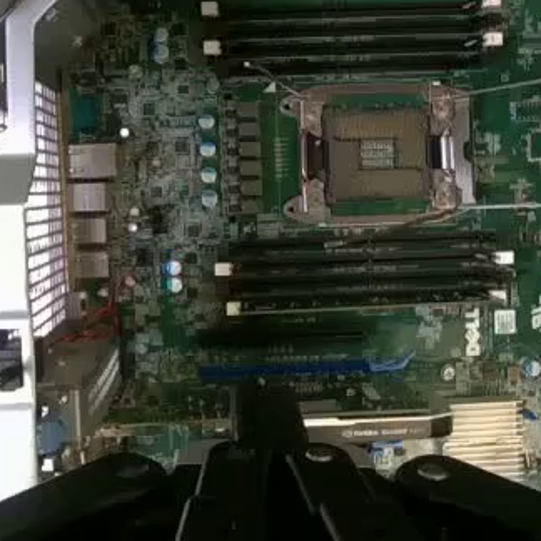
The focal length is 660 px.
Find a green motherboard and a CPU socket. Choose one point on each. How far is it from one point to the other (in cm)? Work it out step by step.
Green motherboard: at (369, 204), depth ≈ 35.9 cm
CPU socket: at (384, 161), depth ≈ 35.7 cm
Offset in the image plane ≈ 2.5 cm
Depth offset = 35.9 - 35.7 = 0.2 cm
Straight-line distance = sqrt(offset in the image plane^2 + depth offset^2) = sqrt(2.5^2 + 0.2^2) = 2.5 cm
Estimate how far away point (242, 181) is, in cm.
35.5
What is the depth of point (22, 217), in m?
0.207
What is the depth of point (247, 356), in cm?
35.9
